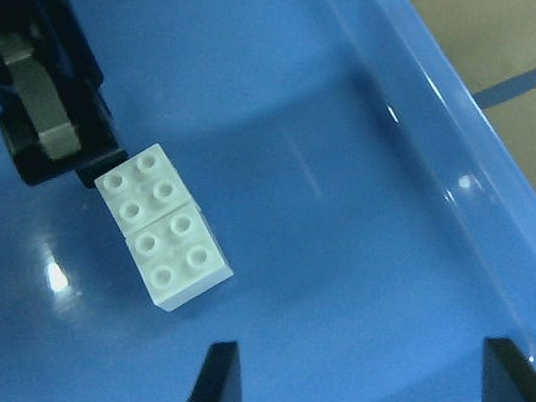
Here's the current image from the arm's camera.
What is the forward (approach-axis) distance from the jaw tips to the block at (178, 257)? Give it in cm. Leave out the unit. 7.9
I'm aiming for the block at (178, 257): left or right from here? left
